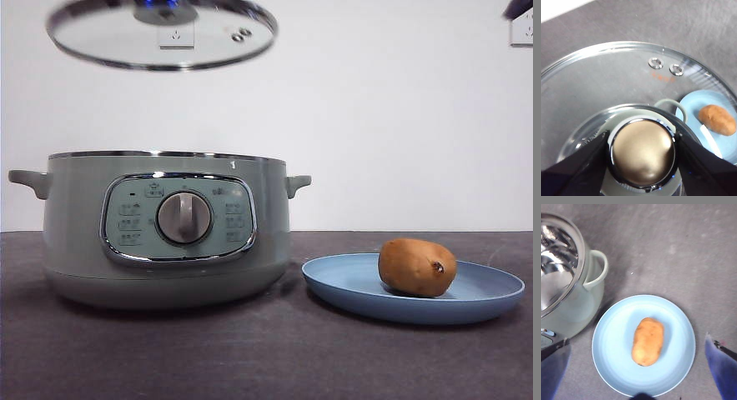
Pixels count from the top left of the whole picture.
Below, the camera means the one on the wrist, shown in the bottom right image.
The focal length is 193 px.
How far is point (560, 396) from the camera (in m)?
0.081
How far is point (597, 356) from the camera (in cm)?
37.9
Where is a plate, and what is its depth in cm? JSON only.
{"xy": [614, 345], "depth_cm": 39.6}
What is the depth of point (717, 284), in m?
0.429
